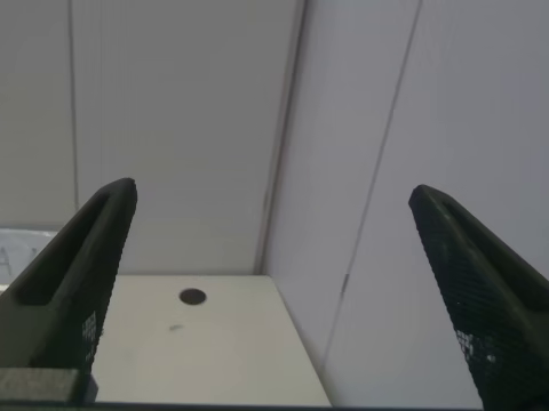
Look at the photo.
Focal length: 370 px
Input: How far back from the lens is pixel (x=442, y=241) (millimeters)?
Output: About 111 mm
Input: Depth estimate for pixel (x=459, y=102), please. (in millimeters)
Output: About 417 mm
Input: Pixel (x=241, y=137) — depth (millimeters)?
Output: About 793 mm
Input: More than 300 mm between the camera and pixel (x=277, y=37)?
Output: Yes
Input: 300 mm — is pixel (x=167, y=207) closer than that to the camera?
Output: No
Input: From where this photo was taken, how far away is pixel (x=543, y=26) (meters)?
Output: About 0.338 m
